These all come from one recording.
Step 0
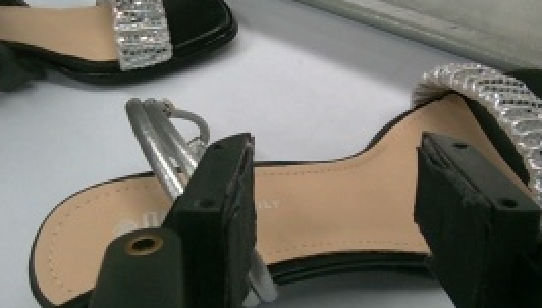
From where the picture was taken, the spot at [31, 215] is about 22.4 centimeters away.
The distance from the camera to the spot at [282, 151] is 23.0 centimeters.
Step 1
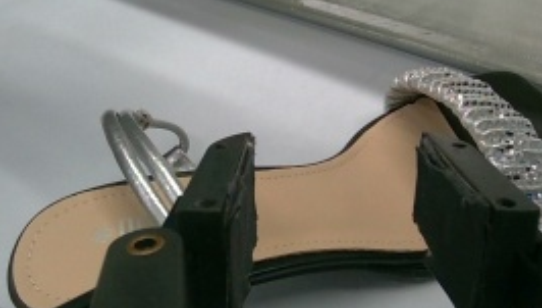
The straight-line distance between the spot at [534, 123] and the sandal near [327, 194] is 11.1 centimeters.
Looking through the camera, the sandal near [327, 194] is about 17.8 centimeters away.
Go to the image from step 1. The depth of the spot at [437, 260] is 9.0 centimeters.
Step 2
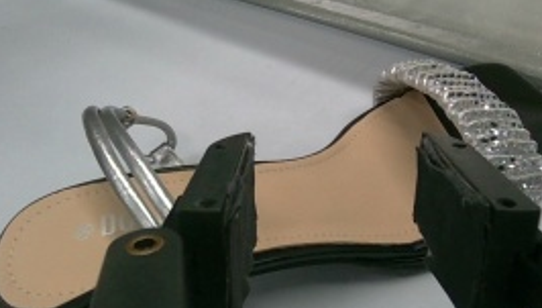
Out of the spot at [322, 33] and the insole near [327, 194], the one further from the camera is the spot at [322, 33].
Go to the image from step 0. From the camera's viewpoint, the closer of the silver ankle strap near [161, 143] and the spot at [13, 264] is the silver ankle strap near [161, 143].
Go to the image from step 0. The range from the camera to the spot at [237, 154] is 9.4 centimeters.
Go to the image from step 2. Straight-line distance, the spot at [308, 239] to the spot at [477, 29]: 20.4 centimeters.
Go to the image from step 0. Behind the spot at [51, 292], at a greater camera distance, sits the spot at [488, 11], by 15.4 centimeters.
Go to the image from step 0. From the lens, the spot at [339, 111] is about 24.5 centimeters away.
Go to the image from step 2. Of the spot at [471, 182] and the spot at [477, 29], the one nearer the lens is the spot at [471, 182].
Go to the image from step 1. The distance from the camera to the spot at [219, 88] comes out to 28.2 centimeters.
